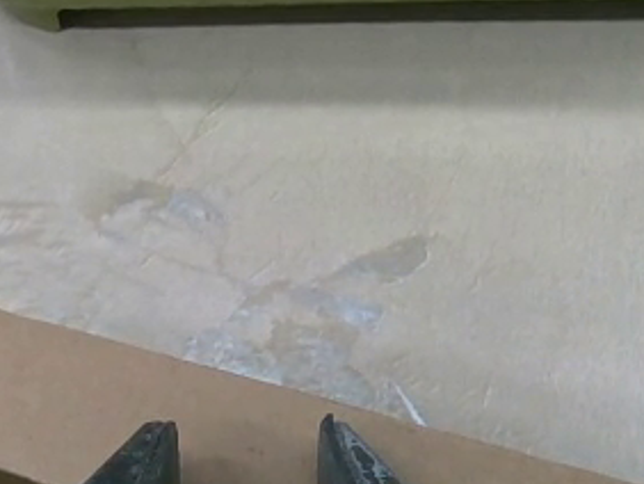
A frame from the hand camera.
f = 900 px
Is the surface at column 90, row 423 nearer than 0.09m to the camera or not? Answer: no
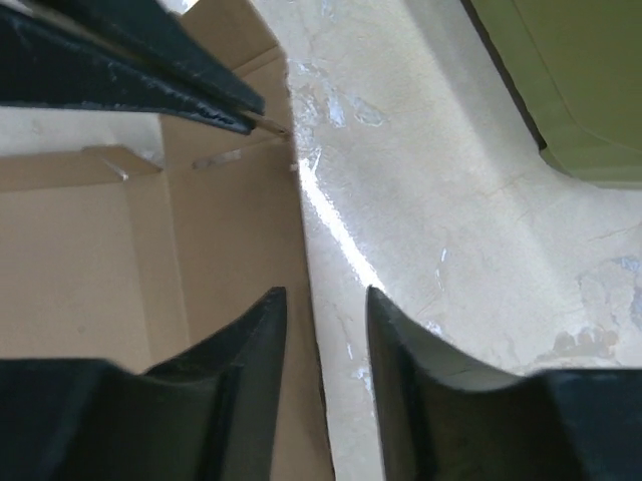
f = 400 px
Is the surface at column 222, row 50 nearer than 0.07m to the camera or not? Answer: no
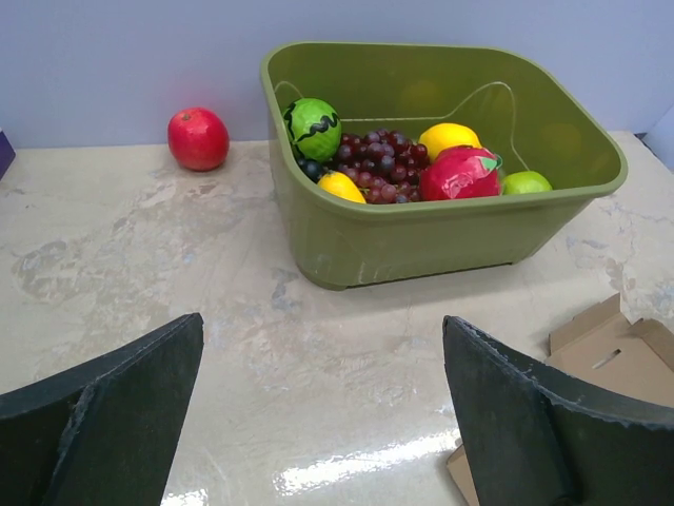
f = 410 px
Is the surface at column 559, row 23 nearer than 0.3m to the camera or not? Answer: no
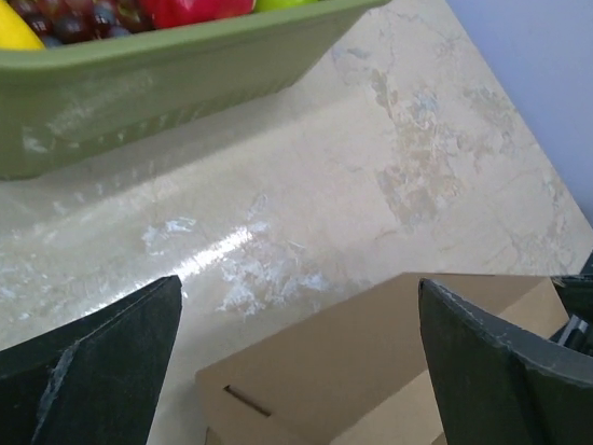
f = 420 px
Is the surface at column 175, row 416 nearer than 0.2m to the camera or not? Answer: no
